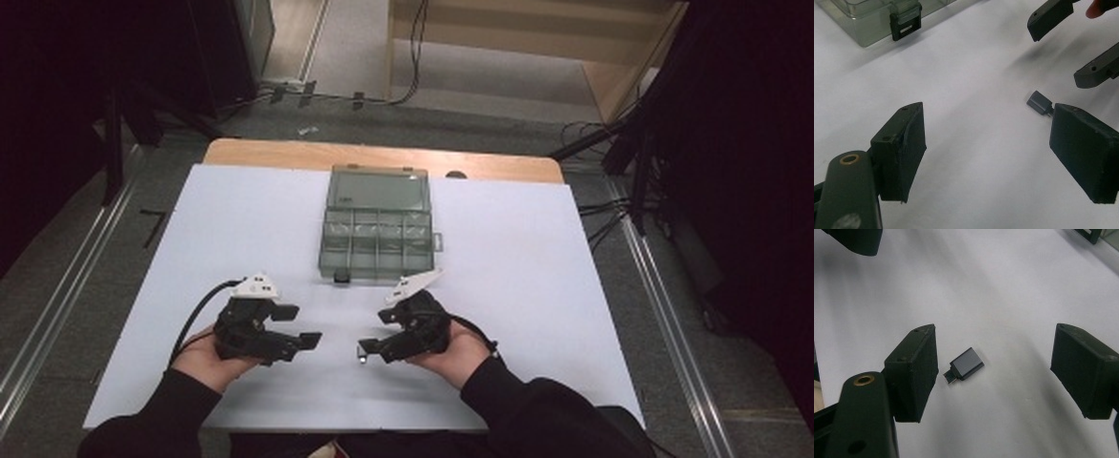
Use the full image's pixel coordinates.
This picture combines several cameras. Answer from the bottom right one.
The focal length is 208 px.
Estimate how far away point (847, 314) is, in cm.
18.4
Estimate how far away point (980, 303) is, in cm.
15.5
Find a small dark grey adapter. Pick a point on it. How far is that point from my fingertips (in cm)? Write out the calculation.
Where the fingertips would meet: pixel (996, 359), depth: about 11.2 cm
Small dark grey adapter: pixel (967, 362), depth: about 13.2 cm
Forward = object depth - fingertip depth = 13.2 - 11.2 = 2.0 cm
Right of the fingertips: about -1.7 cm
Down from the fingertips: about 0.4 cm
Straight-line distance = sqrt(forward^2 + right^2 + down^2) = sqrt(2.0^2 + (-1.7)^2 + 0.4^2) = 2.7 cm
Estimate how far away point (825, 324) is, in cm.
18.6
